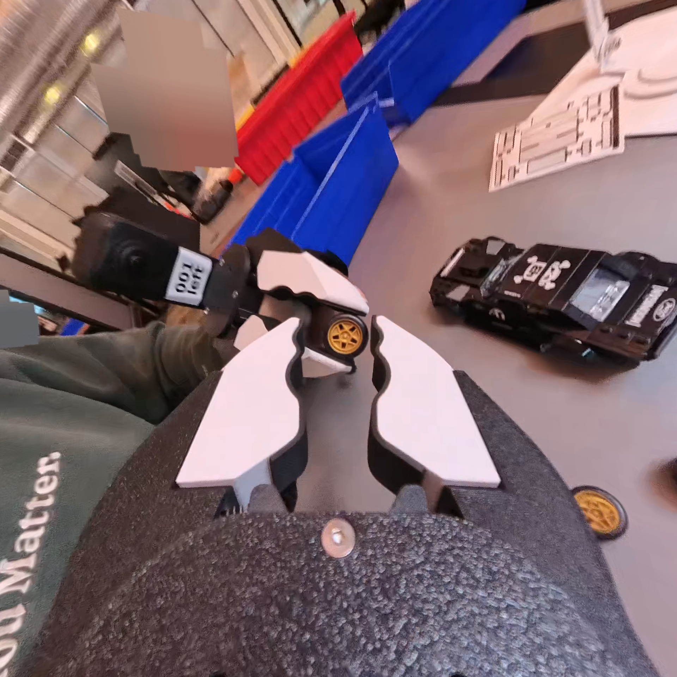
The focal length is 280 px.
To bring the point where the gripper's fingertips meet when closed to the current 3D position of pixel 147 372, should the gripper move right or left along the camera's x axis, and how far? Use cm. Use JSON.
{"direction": "left", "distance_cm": 25.3}

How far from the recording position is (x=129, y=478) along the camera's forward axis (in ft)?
0.206

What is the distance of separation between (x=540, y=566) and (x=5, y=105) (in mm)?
6852

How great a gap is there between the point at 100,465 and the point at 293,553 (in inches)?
11.10

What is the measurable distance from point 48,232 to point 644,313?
23.863 ft

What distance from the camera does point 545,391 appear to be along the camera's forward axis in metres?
0.191

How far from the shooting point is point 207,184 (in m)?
1.120

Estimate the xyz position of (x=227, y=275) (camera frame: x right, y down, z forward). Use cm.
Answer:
(-8.4, -4.8, 21.5)

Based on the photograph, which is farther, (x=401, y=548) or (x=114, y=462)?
(x=114, y=462)

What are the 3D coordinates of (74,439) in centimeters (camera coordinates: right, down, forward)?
(-23.0, 8.8, 24.7)

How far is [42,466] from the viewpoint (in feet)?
0.722

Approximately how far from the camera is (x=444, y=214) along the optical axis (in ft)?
1.134

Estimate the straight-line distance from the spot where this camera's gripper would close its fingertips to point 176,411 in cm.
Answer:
8.4

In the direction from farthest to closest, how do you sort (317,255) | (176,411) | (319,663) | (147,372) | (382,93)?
(382,93) > (147,372) > (317,255) > (176,411) > (319,663)

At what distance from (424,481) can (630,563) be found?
16.0cm

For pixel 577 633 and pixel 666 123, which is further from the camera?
pixel 666 123

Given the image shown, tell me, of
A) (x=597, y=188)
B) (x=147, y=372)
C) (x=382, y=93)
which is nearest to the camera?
(x=597, y=188)

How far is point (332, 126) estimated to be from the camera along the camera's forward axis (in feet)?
1.558

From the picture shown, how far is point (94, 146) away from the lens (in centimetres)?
462.7

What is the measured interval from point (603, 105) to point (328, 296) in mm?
344

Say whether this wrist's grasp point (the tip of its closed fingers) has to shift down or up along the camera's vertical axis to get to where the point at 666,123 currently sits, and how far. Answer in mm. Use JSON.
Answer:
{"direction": "up", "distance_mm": 168}

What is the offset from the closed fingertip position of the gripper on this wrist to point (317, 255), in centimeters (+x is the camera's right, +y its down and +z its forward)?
(-1.6, -5.6, 7.4)

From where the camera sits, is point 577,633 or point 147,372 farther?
point 147,372

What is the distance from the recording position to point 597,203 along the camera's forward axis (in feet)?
0.776

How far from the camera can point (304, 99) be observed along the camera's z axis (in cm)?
67.3

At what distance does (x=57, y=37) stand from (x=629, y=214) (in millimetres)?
6522

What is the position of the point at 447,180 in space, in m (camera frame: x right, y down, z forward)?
(0.145, -0.210, 0.377)
